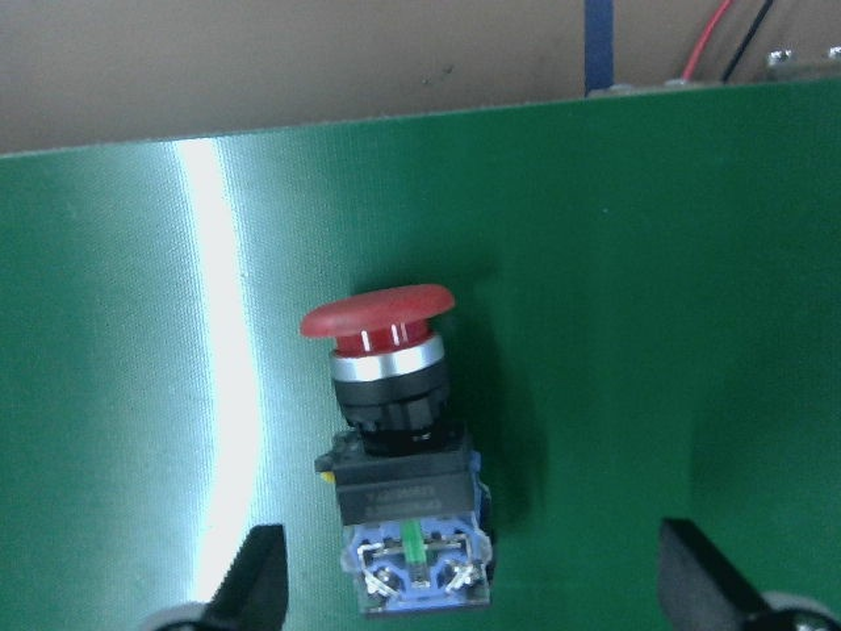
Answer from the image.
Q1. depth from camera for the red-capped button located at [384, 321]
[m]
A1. roughly 0.150 m

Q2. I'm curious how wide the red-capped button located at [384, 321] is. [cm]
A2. roughly 1.5 cm

